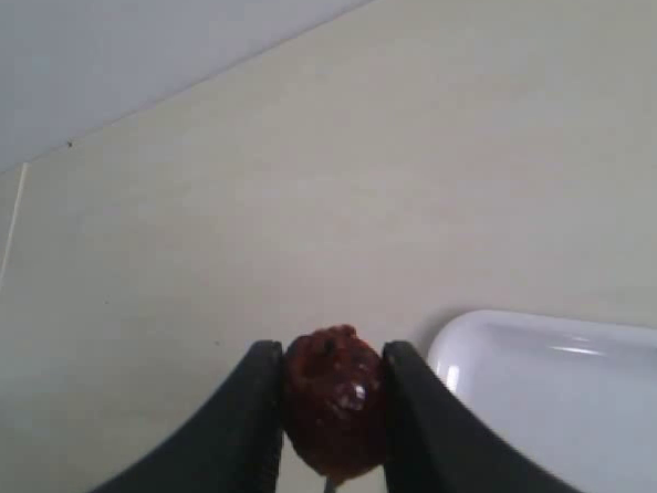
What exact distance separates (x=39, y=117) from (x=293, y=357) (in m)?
0.583

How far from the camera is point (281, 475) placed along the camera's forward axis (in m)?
0.324

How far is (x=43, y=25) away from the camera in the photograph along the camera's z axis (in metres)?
0.420

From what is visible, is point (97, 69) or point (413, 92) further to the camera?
point (97, 69)

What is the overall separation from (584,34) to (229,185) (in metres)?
0.260

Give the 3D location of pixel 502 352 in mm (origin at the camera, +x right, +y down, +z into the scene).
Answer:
(79, 48, 250)

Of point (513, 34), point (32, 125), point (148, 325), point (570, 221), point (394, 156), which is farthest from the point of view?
point (32, 125)

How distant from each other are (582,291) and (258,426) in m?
0.190

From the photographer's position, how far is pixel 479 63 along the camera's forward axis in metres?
0.294

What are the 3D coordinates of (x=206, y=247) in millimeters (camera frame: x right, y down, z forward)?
(-94, 0, 421)

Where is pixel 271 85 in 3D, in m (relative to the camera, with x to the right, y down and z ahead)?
(-0.043, -0.122, 0.409)

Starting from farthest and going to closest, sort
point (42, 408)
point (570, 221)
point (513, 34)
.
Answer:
1. point (42, 408)
2. point (513, 34)
3. point (570, 221)

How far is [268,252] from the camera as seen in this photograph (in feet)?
1.224

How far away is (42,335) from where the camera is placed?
0.572m

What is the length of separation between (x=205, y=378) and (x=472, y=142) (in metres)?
0.243

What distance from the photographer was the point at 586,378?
0.225 metres

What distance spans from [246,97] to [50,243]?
327 mm

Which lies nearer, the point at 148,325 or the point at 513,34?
the point at 513,34

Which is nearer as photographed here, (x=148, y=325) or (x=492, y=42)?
(x=492, y=42)

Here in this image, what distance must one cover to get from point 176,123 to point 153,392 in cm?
23.2

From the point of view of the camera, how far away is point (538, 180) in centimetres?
25.8

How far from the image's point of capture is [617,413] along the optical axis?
0.215 m

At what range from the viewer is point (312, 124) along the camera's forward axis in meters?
0.370
